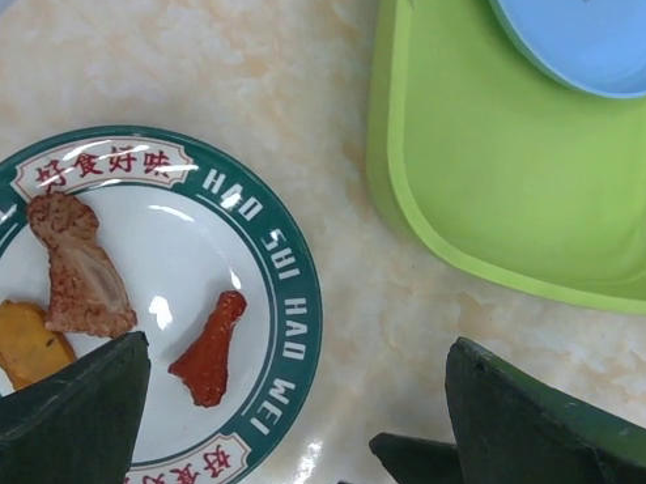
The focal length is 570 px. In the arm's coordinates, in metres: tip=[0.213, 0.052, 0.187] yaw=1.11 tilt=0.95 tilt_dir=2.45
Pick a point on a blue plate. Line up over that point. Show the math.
Blue plate: pixel (607, 24)
Spot straight below the gripper: (197, 328)
Error right in the image ≈ 0.284 m
Error up in the image ≈ 0.211 m
Image right, in the arm's axes = (cos(yaw), sin(yaw)) = (cos(1.11), sin(1.11)) = (0.445, 0.896)
Image up, in the arm's axes = (-sin(yaw), cos(yaw)) = (-0.896, 0.445)
Move = error right * image right + error up * image up = 0.284 * (0.445, 0.896) + 0.211 * (-0.896, 0.445) = (-0.063, 0.348) m
Goal = tip + move = (0.213, 0.052) + (-0.063, 0.348) = (0.150, 0.400) m
Distance to move = sqrt((-0.063)^2 + 0.348^2) = 0.354 m
Lined up to begin with (within 0.02 m)? 0.354 >= 0.02, so no
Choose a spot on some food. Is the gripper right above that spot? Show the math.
Food: pixel (92, 308)
Spot straight below the gripper: (197, 328)
Error right in the image ≈ -0.055 m
Error up in the image ≈ 0.011 m
Image right, in the arm's axes = (cos(yaw), sin(yaw)) = (cos(1.11), sin(1.11)) = (0.445, 0.896)
Image up, in the arm's axes = (-sin(yaw), cos(yaw)) = (-0.896, 0.445)
Move = error right * image right + error up * image up = -0.055 * (0.445, 0.896) + 0.011 * (-0.896, 0.445) = (-0.034, -0.044) m
Goal = tip + move = (0.213, 0.052) + (-0.034, -0.044) = (0.179, 0.008) m
Distance to move = sqrt((-0.034)^2 + (-0.044)^2) = 0.056 m
Lined up (within 0.02 m)? 0.056 >= 0.02, so no
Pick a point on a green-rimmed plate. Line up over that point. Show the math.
Green-rimmed plate: pixel (199, 236)
Spot straight below the gripper: (197, 328)
Error right in the image ≈ 0.001 m
Error up in the image ≈ 0.051 m
Image right, in the arm's axes = (cos(yaw), sin(yaw)) = (cos(1.11), sin(1.11)) = (0.445, 0.896)
Image up, in the arm's axes = (-sin(yaw), cos(yaw)) = (-0.896, 0.445)
Move = error right * image right + error up * image up = 0.001 * (0.445, 0.896) + 0.051 * (-0.896, 0.445) = (-0.045, 0.024) m
Goal = tip + move = (0.213, 0.052) + (-0.045, 0.024) = (0.168, 0.076) m
Distance to move = sqrt((-0.045)^2 + 0.024^2) = 0.051 m
Lined up to begin with (within 0.02 m)? 0.051 >= 0.02, so no
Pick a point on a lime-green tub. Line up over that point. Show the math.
Lime-green tub: pixel (599, 200)
Spot straight below the gripper: (197, 328)
Error right in the image ≈ 0.286 m
Error up in the image ≈ 0.088 m
Image right, in the arm's axes = (cos(yaw), sin(yaw)) = (cos(1.11), sin(1.11)) = (0.445, 0.896)
Image up, in the arm's axes = (-sin(yaw), cos(yaw)) = (-0.896, 0.445)
Move = error right * image right + error up * image up = 0.286 * (0.445, 0.896) + 0.088 * (-0.896, 0.445) = (0.048, 0.295) m
Goal = tip + move = (0.213, 0.052) + (0.048, 0.295) = (0.261, 0.347) m
Distance to move = sqrt(0.048^2 + 0.295^2) = 0.299 m
Lined up to begin with (within 0.02 m)? 0.299 >= 0.02, so no
